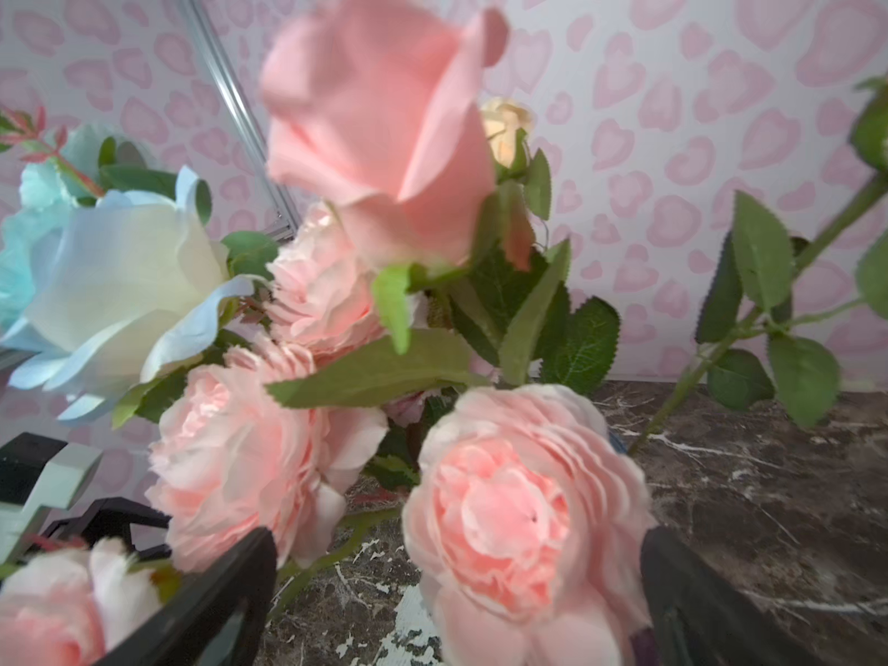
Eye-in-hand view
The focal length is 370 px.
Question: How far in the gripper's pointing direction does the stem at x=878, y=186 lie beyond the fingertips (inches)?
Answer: 2.7

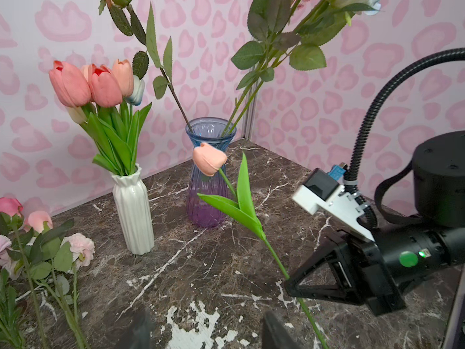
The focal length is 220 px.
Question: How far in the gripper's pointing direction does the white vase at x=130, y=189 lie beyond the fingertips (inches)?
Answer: 11.2

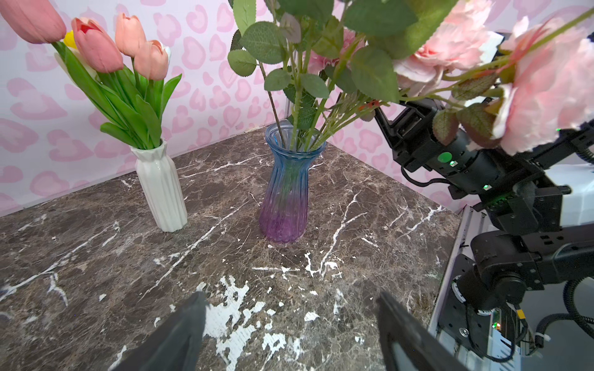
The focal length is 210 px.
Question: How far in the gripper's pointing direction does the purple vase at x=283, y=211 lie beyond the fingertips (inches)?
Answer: 10.6

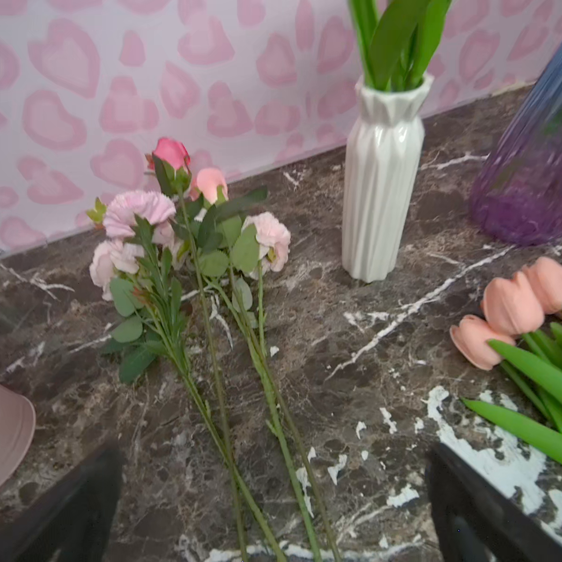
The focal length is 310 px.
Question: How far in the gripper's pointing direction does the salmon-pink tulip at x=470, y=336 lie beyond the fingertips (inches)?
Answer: 6.1

